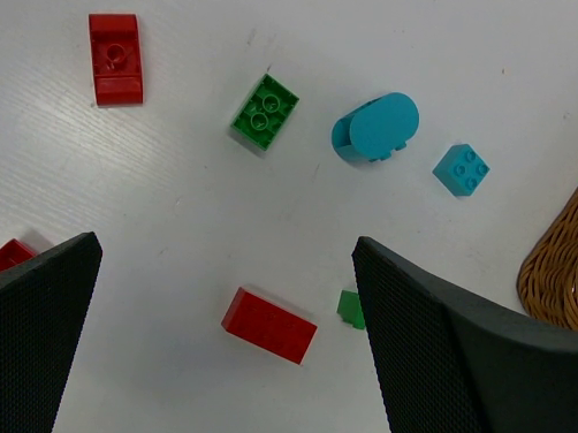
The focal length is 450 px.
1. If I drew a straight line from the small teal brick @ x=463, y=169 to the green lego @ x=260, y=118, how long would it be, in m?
0.175 m
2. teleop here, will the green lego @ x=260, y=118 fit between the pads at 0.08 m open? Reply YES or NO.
YES
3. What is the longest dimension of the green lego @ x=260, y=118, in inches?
1.8 in
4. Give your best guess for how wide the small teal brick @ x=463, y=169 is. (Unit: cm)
3.5 cm
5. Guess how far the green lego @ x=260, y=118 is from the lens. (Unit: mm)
328 mm
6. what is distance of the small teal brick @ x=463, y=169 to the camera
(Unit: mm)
366 mm
